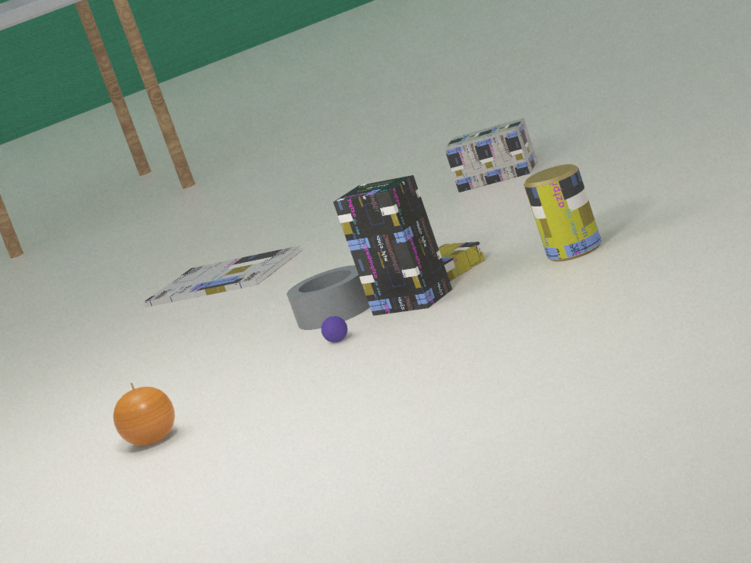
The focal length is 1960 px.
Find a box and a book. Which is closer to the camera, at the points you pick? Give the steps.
Box: at (393, 245), depth: about 252.9 cm
Book: at (223, 276), depth: about 307.6 cm
Comparison: 252.9 < 307.6
Closer: box
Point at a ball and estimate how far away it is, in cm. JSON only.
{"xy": [334, 329], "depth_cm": 250.9}
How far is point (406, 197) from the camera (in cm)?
252.8
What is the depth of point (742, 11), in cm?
383.5
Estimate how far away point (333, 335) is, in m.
2.511
